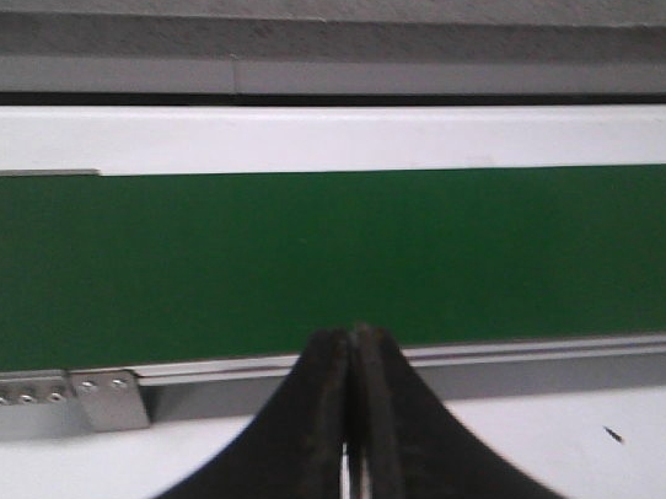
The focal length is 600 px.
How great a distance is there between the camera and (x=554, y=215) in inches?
16.92

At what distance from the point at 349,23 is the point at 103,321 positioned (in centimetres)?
33.1

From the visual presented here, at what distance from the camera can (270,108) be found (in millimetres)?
590

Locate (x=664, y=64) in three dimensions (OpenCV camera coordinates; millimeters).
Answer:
(335, -187, 602)

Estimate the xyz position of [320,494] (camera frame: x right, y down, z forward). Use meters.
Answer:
(-0.001, 0.027, 0.068)

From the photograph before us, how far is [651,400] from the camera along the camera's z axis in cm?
42.0

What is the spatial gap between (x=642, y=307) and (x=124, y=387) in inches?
12.44

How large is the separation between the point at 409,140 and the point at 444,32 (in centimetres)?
10.2

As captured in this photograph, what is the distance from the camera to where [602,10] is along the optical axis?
22.34 inches

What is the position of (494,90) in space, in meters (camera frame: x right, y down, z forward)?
(0.166, -0.163, 0.612)

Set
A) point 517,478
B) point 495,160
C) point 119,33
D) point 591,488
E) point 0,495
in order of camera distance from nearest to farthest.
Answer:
point 517,478
point 0,495
point 591,488
point 119,33
point 495,160

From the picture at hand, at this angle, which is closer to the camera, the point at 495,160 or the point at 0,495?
the point at 0,495

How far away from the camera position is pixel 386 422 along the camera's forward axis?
84 millimetres

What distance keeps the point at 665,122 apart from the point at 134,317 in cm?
56.3

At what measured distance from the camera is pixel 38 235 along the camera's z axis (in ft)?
1.264

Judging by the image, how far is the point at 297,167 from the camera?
0.541 m

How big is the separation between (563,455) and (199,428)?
23.2cm

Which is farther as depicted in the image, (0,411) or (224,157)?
(224,157)

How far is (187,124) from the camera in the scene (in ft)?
1.854

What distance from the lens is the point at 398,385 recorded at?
0.094 metres

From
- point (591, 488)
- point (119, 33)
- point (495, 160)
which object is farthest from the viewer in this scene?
point (495, 160)

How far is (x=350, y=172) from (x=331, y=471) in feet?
1.239

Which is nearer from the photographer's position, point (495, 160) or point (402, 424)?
point (402, 424)
